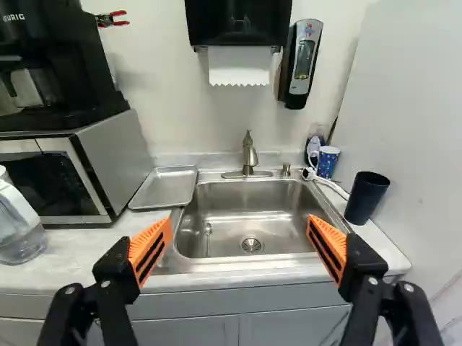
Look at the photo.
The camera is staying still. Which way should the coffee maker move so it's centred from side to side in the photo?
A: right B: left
A
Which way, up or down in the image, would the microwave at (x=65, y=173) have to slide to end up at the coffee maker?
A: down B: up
B
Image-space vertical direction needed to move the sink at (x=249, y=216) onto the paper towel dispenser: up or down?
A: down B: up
B
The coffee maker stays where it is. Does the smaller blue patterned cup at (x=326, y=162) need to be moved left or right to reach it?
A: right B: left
B
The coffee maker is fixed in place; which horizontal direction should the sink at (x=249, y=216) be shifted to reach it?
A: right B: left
B
